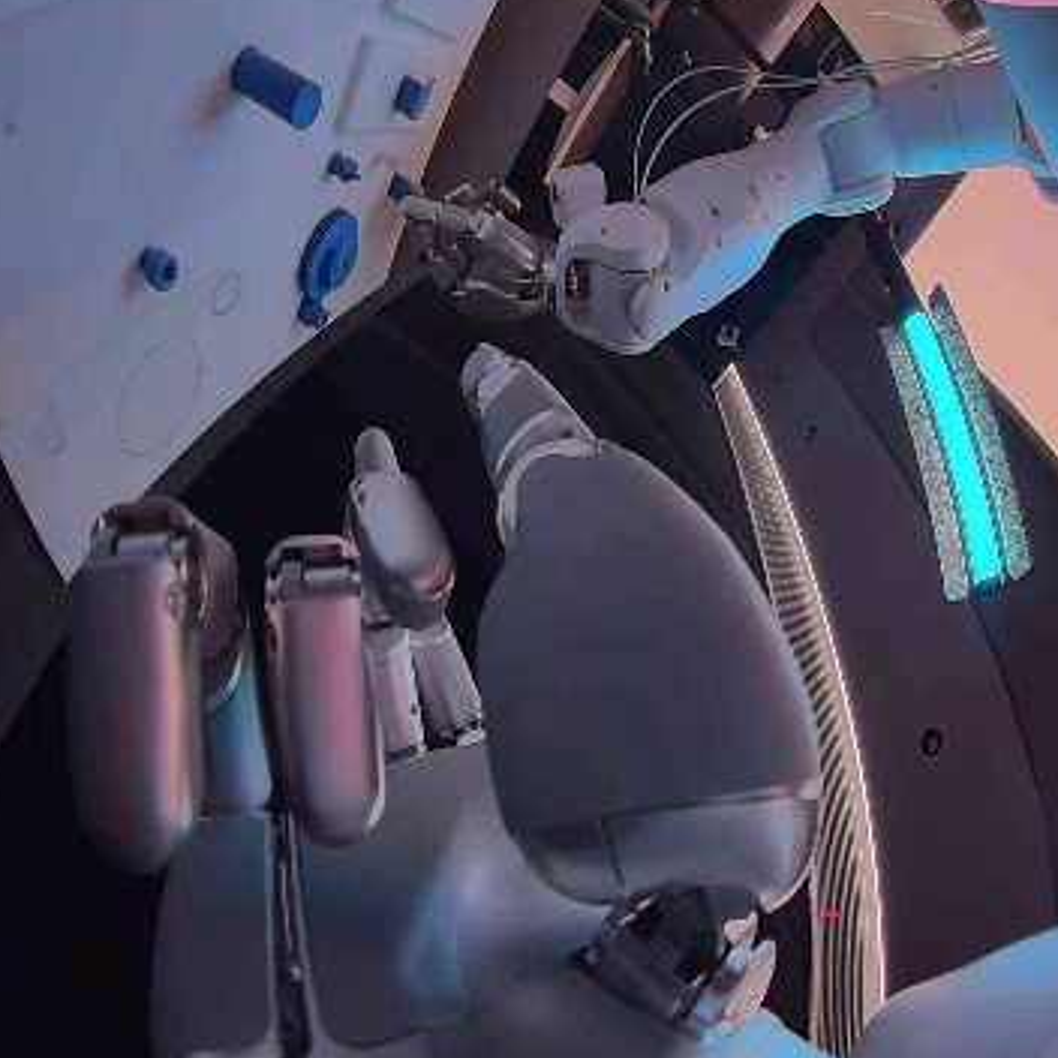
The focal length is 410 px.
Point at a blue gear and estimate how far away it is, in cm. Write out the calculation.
Position in the image: (326, 259)
Opposite edges: (298, 318), (349, 215)
Apparent size = √((349 − 298)² + (318 − 215)²) = 115 px
Actual size ≈ 7.4 cm
Depth = focal length × actual size / apparent size = 410 × 7.4 / 115 = 26.4 cm
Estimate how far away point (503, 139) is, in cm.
52.4
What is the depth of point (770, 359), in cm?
218.3
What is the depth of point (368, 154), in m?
0.245
